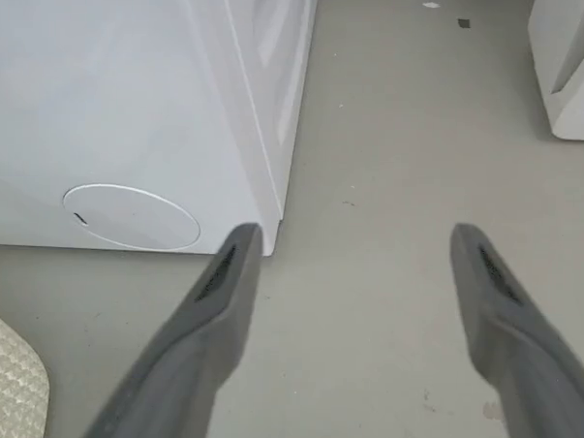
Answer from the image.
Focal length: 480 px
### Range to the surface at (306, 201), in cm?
53.8 cm

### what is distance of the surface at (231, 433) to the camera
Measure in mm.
411 mm

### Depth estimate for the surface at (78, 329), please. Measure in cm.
48.1 cm

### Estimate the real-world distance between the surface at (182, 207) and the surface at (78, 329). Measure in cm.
17.7 cm

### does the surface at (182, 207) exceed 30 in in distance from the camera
no

